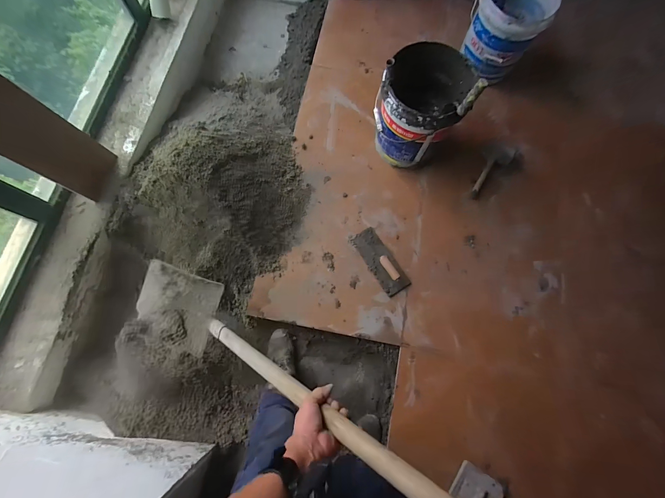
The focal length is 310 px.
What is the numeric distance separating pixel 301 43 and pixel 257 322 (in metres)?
1.332

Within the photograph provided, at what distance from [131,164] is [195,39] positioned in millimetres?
681

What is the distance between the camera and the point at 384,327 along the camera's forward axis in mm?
1168

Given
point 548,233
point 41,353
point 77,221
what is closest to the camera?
point 41,353

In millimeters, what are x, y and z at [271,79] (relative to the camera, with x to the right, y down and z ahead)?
(-299, -826, 1506)

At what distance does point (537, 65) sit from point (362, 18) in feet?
2.864

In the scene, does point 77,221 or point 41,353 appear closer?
point 41,353

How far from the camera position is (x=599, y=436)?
4.415 ft

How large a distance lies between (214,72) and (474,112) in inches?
48.20

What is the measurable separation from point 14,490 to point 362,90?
66.05 inches

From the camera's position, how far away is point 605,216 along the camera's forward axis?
1402 mm

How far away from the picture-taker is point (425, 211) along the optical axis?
125.7cm

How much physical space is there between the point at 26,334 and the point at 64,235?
0.337 metres

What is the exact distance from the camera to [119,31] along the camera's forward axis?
1269 millimetres

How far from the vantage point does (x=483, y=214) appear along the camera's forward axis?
1234 mm

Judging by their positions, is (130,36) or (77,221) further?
(130,36)

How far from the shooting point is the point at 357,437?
49.2 cm

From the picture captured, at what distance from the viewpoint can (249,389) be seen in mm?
1177

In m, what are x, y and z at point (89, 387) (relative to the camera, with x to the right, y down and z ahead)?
(-0.919, 0.525, 1.169)

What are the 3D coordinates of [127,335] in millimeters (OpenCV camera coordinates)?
(-624, 265, 943)

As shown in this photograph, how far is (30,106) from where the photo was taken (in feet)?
3.068

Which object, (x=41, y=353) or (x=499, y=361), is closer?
(x=41, y=353)

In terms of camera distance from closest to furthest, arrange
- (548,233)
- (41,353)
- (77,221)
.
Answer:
1. (41,353)
2. (77,221)
3. (548,233)
